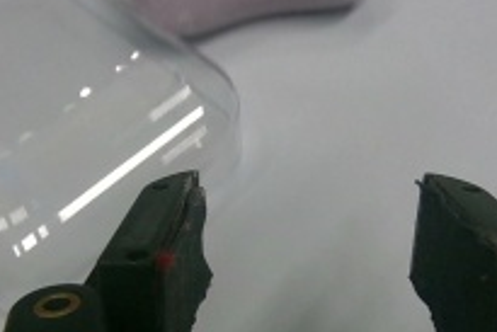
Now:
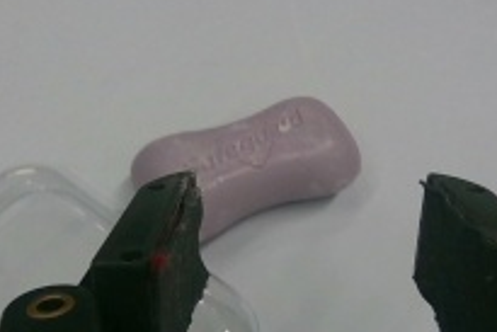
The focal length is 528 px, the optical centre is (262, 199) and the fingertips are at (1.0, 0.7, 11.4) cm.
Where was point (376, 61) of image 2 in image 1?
out of view
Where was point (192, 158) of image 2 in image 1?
out of view
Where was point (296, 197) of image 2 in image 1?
[307, 4]
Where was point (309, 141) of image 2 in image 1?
out of view
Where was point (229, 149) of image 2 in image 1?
out of view
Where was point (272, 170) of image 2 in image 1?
out of view
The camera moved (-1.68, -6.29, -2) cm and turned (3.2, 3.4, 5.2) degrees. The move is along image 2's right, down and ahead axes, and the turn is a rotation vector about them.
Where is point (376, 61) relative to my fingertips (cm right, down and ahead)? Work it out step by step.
Match in image 1: out of view, so can't triangulate
Estimated depth ≈ 28.7 cm
Right of the camera = (x − centre x) × depth / focal length = (376 − 262) × 28.7 / 528 = 6.2 cm
Down from the camera = (y − centre y) × depth / focal length = (61 − 199) × 28.7 / 528 = -7.5 cm
From the fingertips = (right, down, depth) − fingertips = (6.2, -7.5, 28.7) − (1.0, 0.7, 11.4) = (5.2, -8.2, 17.3) cm
Would closing now pinch that exact spot? no
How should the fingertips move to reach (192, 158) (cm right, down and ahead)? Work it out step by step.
Match in image 1: out of view, so can't triangulate
Estimated depth ≈ 20.5 cm
Right of the camera = (x − centre x) × depth / focal length = (192 − 262) × 20.5 / 528 = -2.7 cm
Down from the camera = (y − centre y) × depth / focal length = (158 − 199) × 20.5 / 528 = -1.6 cm
From the fingertips = (right, down, depth) − fingertips = (-2.7, -1.6, 20.5) − (1.0, 0.7, 11.4) = (-3.7, -2.3, 9.1) cm
Would closing now pinch that exact spot? no
